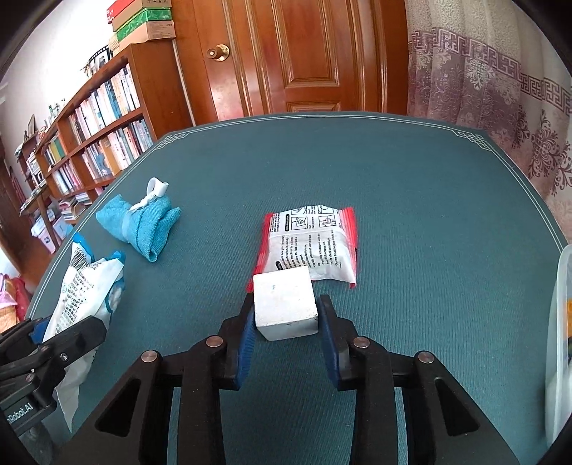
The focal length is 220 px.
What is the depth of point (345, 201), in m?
0.189
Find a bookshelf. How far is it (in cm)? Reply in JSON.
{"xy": [163, 110], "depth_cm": 60.6}
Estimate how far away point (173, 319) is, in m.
0.135
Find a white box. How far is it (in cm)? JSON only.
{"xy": [285, 302], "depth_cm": 10.6}
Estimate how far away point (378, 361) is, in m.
0.065
